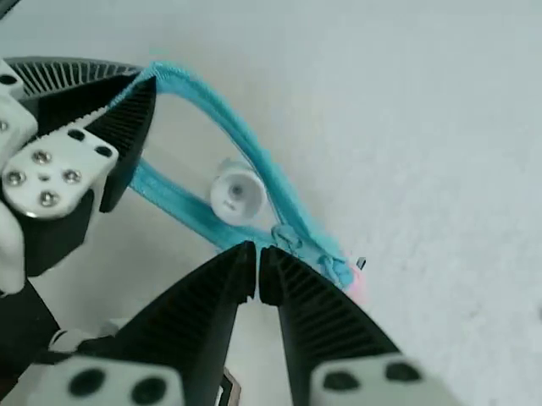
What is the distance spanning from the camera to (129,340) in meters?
0.09

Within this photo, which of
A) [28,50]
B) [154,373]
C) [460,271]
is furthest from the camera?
[28,50]

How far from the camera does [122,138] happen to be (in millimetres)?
151

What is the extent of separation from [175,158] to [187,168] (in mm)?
18

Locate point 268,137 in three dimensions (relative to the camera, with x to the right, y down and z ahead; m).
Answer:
(-0.011, -0.065, 0.379)

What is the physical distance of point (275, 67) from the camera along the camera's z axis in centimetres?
39.9

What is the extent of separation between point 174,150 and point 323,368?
342mm

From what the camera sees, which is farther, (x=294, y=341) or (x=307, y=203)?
(x=307, y=203)

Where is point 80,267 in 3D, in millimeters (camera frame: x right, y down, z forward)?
(-191, 62, 370)

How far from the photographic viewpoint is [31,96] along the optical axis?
146 mm

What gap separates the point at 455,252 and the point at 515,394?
11.3 centimetres

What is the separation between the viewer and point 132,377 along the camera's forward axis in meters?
0.07

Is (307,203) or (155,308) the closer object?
(155,308)

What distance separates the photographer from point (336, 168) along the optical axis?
1.175 feet

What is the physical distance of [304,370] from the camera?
0.272ft

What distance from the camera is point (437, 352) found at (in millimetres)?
302

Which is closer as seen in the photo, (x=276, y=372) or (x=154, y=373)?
(x=154, y=373)

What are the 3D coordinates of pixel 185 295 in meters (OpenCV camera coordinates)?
(-0.025, 0.025, 0.104)

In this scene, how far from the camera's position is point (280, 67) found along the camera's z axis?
0.40m

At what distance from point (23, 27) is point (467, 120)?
1.721ft

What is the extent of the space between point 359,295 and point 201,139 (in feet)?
0.70

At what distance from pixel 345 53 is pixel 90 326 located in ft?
1.18

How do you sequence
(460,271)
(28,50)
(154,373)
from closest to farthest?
(154,373) → (460,271) → (28,50)
